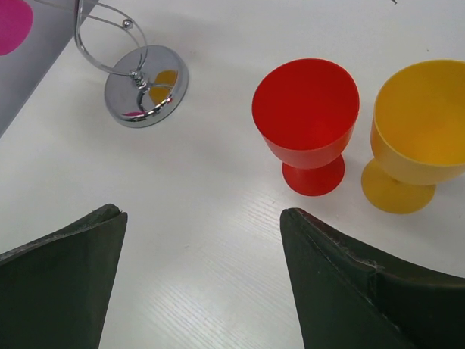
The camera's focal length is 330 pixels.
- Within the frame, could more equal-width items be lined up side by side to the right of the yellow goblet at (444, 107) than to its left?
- no
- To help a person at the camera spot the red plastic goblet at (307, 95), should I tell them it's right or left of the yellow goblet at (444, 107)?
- left
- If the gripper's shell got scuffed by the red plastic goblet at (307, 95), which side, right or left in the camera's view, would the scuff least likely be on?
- left
